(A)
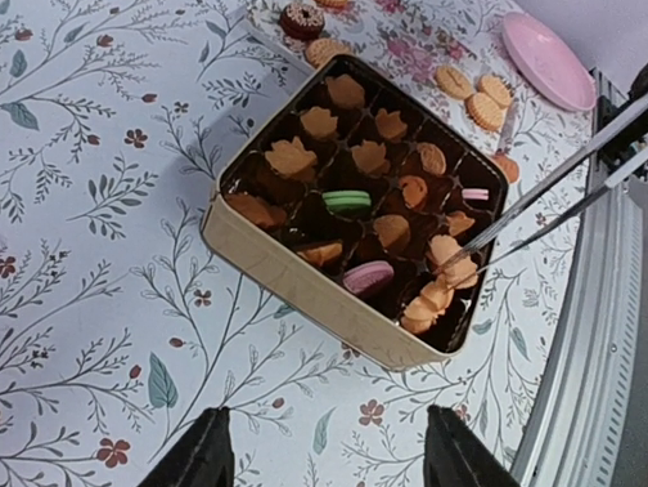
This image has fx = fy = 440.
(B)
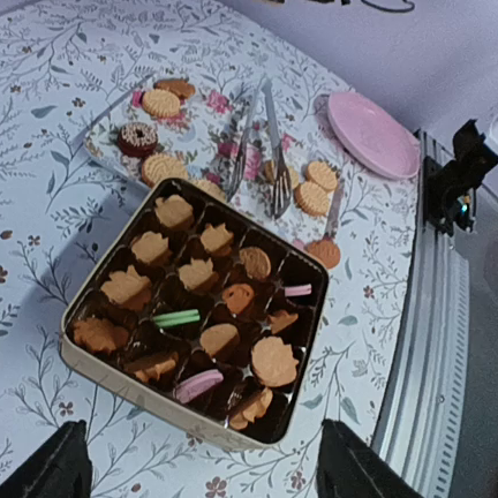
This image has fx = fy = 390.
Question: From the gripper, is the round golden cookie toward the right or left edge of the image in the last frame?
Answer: Left.

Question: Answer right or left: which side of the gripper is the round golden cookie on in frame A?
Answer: Right.

